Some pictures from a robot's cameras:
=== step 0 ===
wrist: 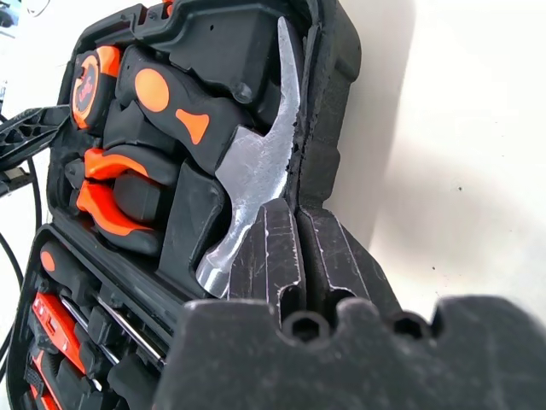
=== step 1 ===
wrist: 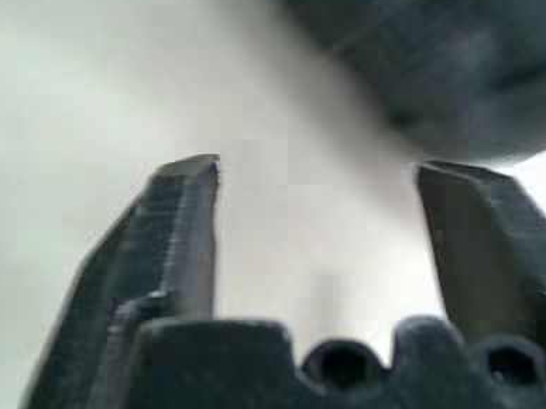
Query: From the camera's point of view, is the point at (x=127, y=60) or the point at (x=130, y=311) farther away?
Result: point at (x=127, y=60)
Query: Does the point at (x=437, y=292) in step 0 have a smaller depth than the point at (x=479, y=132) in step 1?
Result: yes
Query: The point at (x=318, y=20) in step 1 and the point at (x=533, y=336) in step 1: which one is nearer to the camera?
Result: point at (x=533, y=336) in step 1
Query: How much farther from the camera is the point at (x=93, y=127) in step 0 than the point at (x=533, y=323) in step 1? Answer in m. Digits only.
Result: 0.156
